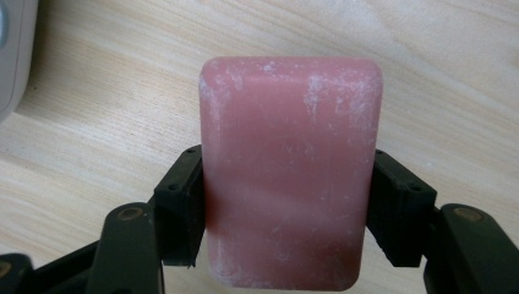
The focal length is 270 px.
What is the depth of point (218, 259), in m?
0.085
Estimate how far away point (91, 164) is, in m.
0.161
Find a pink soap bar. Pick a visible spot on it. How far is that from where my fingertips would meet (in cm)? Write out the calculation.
Where the fingertips would meet: pixel (280, 162), depth ≈ 11.2 cm
Pink soap bar: pixel (290, 107), depth ≈ 7.1 cm
Forward = object depth − fingertip depth = 7.1 − 11.2 = -4.1 cm
Right of the fingertips ≈ 0.0 cm
Down from the fingertips ≈ -1.7 cm
Distance = √(forward² + right² + down²) = √((-4.1)² + 0.0² + (-1.7)²) = 4.4 cm
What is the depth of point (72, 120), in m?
0.156
